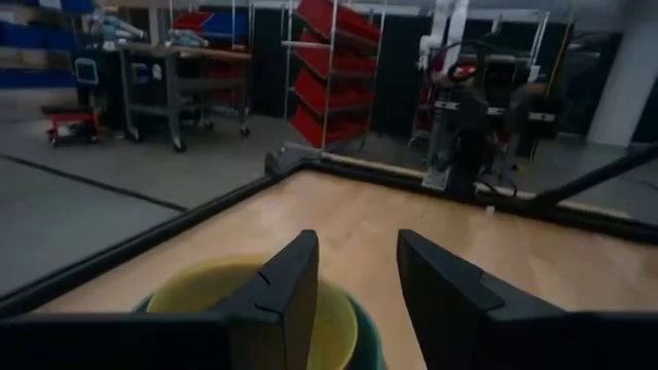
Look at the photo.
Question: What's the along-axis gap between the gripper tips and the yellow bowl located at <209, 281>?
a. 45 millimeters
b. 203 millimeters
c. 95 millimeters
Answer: c

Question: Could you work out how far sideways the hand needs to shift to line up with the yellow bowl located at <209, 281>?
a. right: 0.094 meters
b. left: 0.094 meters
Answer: b

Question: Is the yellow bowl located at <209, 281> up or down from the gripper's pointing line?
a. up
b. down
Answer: b

